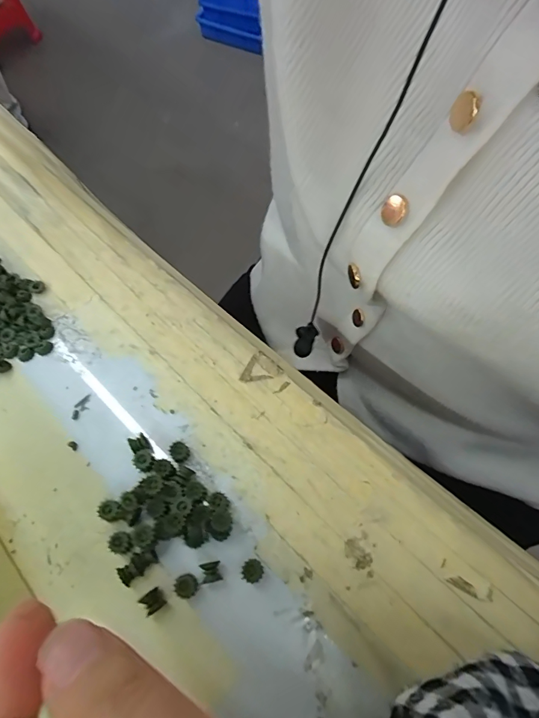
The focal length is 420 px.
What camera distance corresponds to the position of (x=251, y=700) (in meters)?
0.135

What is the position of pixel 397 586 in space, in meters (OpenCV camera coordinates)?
(0.045, 0.079, 0.146)

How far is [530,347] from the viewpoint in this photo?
144 millimetres

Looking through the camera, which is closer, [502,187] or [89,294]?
[502,187]

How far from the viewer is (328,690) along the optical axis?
0.134 metres

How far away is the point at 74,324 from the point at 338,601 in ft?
0.533

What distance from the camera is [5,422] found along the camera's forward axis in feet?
0.588

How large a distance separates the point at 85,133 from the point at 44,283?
6.128 feet

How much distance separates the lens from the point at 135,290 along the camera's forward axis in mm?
206

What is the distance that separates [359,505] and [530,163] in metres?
0.126

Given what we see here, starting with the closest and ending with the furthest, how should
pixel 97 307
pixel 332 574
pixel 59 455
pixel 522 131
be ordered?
pixel 522 131, pixel 332 574, pixel 59 455, pixel 97 307

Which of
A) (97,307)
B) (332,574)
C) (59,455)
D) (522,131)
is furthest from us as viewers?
(97,307)

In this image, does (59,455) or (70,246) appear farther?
(70,246)

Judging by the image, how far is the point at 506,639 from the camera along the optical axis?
133 mm

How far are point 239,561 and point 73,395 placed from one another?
98 millimetres

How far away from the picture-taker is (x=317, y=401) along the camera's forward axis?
0.587 feet

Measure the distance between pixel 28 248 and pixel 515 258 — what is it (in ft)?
0.721

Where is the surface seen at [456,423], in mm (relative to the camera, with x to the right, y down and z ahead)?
(119, 41, 267)

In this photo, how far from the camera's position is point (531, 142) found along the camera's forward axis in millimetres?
123

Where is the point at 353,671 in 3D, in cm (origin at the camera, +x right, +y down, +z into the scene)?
(2.7, 10.2, 13.6)

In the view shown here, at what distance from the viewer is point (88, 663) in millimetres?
90

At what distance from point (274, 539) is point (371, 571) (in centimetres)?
3.6

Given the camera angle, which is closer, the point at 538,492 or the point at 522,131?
the point at 522,131
